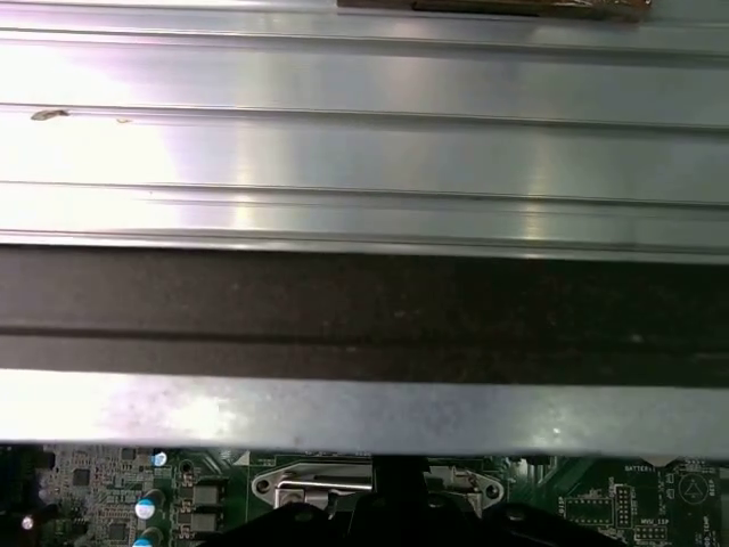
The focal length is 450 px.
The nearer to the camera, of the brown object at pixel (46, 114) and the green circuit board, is the green circuit board.
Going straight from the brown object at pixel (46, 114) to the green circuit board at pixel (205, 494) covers 20.5cm.
